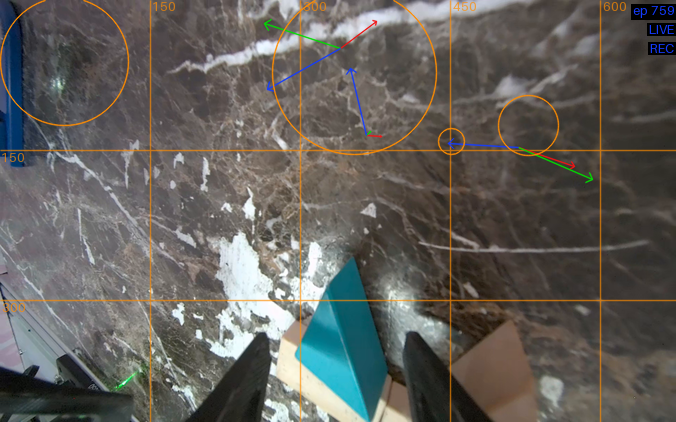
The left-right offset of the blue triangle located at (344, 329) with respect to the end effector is 0.3 centimetres right.
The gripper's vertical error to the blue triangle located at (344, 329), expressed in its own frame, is 0.8 centimetres up.
